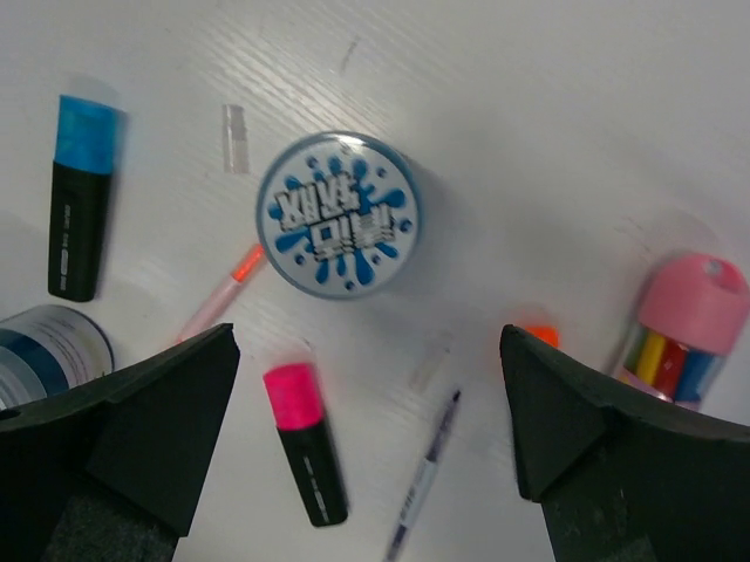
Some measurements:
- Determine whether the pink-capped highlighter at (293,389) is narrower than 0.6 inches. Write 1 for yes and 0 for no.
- 0
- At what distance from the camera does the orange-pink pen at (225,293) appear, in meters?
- around 0.25 meters
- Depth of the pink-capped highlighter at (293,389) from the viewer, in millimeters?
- around 250 millimeters
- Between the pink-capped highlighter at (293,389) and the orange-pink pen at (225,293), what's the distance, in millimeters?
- around 65 millimeters
